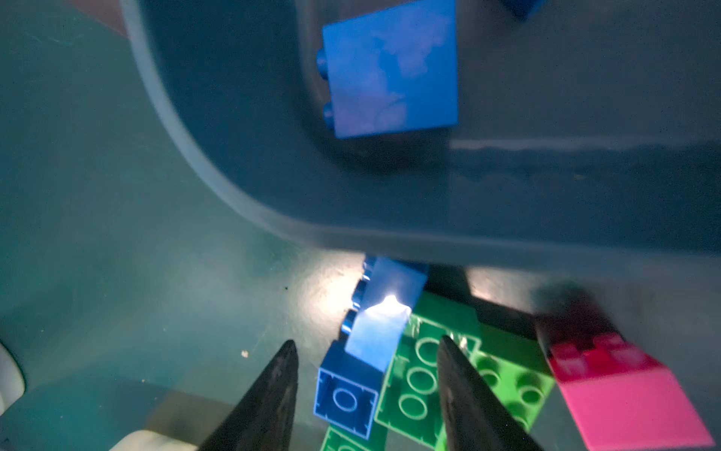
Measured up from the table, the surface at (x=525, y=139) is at 0.000 m.
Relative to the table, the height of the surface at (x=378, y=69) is 0.033 m.
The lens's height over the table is 0.112 m.
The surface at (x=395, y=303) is 0.030 m above the table.
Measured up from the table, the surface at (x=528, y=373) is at 0.018 m.
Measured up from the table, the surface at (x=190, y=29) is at 0.055 m.
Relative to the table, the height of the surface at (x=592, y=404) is 0.028 m.
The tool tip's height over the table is 0.039 m.
